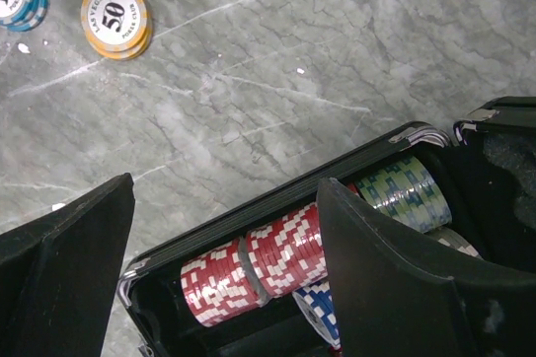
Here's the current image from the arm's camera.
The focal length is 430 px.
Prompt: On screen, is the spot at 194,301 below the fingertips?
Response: Yes

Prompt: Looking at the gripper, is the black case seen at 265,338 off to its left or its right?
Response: Right

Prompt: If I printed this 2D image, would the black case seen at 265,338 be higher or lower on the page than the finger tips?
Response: Lower

